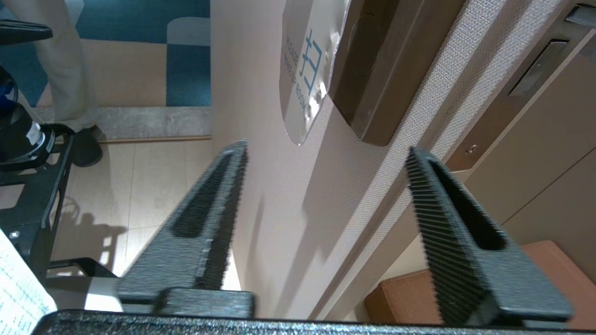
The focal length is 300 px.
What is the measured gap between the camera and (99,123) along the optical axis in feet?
4.186

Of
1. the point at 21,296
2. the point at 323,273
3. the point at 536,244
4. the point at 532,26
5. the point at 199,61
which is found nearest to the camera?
the point at 532,26

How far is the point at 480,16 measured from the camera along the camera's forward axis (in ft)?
0.426

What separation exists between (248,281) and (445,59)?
73.5 cm

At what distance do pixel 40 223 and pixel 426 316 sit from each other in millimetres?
599

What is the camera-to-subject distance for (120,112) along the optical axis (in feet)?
4.390

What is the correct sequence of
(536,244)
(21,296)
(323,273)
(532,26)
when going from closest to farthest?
1. (532,26)
2. (323,273)
3. (21,296)
4. (536,244)

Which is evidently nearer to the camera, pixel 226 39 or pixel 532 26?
pixel 532 26

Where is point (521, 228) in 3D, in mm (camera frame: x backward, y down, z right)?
(-696, 143, 516)

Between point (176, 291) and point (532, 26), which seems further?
point (532, 26)

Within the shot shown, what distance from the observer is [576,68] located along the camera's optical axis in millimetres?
577

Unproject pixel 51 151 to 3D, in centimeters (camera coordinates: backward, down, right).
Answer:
(-52.4, -2.7, -43.9)

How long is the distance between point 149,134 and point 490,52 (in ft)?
4.499

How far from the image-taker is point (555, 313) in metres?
0.069

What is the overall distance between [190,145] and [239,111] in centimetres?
72.0

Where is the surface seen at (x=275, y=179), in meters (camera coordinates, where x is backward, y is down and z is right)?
(-0.452, 0.019, -0.038)

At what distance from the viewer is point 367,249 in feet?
0.821

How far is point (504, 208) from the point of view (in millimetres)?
731

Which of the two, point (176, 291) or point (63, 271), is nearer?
point (176, 291)

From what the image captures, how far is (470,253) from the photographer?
0.083m

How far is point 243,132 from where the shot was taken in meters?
0.638

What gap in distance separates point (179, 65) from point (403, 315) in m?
1.684

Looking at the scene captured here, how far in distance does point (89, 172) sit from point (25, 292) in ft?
2.883
